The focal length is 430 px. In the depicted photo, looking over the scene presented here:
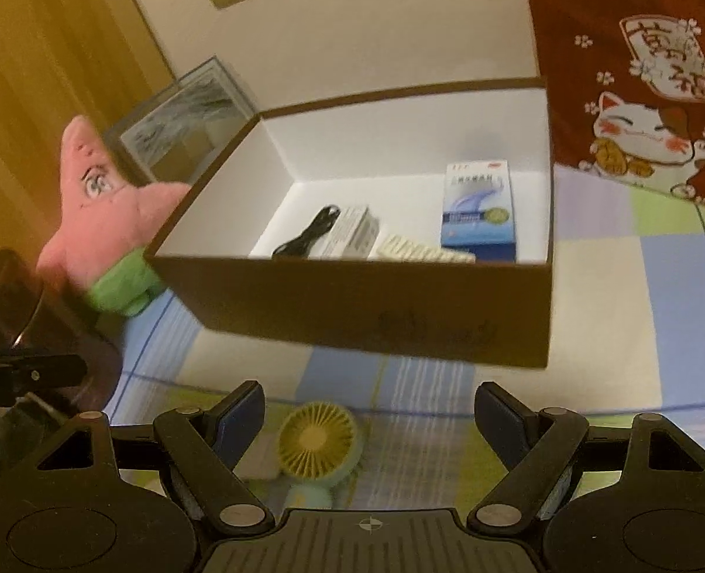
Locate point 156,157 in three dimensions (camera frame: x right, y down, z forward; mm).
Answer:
(-288, -187, 576)

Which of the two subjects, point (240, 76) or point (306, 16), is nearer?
point (306, 16)

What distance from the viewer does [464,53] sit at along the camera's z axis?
0.527 metres

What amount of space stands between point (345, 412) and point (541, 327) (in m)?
0.147

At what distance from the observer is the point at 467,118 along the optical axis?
416mm

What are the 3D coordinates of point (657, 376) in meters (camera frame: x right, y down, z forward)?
(0.224, 0.067, 0.261)

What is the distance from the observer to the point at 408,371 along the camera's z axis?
0.343m

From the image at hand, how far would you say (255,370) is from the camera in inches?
15.52

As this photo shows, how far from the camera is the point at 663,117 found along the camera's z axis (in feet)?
1.004

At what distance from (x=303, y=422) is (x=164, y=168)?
45.6 cm

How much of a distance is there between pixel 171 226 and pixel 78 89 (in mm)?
309

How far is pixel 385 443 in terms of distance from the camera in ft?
1.018

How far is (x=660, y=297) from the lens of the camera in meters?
0.298

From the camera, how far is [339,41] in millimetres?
558

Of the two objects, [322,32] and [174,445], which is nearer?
[174,445]

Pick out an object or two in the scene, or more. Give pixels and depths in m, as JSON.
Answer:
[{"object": "small yellow fan", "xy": [319, 442], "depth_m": 0.294}, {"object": "box", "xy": [371, 307], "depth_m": 0.304}, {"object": "red cat cushion", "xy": [652, 85], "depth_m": 0.293}]

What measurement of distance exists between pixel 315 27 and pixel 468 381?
518 mm

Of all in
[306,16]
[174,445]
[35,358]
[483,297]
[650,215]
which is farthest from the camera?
[306,16]
